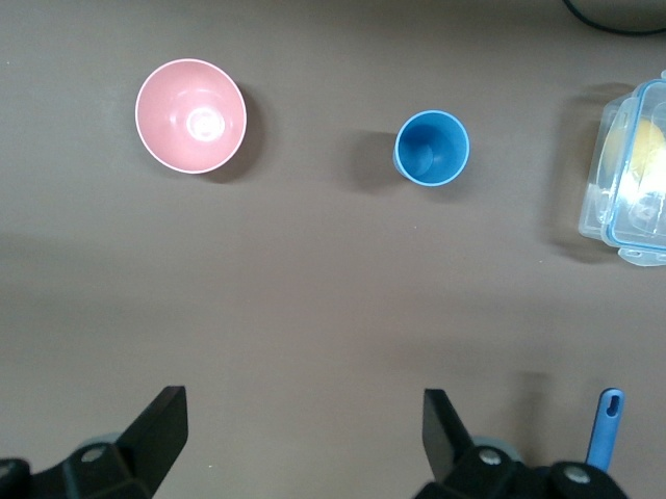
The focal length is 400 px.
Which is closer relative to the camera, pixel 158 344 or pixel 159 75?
pixel 159 75

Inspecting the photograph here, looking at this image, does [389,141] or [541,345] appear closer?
[389,141]

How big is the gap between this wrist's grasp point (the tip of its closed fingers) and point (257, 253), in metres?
0.418

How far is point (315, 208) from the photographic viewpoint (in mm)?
559

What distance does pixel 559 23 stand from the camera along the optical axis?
0.529 metres

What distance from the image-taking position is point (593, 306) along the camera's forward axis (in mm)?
585

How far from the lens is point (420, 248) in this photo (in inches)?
22.40

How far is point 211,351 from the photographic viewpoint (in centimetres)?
58.6

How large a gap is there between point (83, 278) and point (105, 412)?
20.6 centimetres

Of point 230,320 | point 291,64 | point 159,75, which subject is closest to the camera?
point 159,75

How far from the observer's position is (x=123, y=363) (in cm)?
58.6

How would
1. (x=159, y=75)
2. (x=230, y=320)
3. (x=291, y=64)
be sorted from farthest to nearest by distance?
(x=230, y=320) > (x=291, y=64) > (x=159, y=75)

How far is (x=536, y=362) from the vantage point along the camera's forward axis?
0.596m

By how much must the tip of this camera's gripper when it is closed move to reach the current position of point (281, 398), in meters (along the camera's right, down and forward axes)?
(-0.070, 0.160, 0.434)

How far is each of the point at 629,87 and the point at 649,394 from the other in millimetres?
451

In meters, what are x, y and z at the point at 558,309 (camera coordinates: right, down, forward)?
(0.326, 0.085, 0.585)

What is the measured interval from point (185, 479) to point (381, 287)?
0.424m

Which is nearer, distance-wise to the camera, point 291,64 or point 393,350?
point 291,64

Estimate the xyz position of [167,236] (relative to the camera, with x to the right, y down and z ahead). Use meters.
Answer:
(-0.236, -0.020, 0.561)

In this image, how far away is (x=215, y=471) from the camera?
0.614 m

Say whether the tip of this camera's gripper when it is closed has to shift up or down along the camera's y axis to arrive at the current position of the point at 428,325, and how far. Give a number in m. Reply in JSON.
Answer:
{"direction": "down", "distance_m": 0.049}

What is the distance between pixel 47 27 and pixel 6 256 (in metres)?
0.314

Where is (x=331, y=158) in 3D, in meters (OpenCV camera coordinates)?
(-0.006, -0.126, 0.549)

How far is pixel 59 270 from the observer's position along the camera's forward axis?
0.566 m

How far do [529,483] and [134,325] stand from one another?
0.588m

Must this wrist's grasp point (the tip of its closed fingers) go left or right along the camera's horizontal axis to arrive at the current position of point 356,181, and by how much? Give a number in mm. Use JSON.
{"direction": "right", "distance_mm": 39}

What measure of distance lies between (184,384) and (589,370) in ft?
1.983
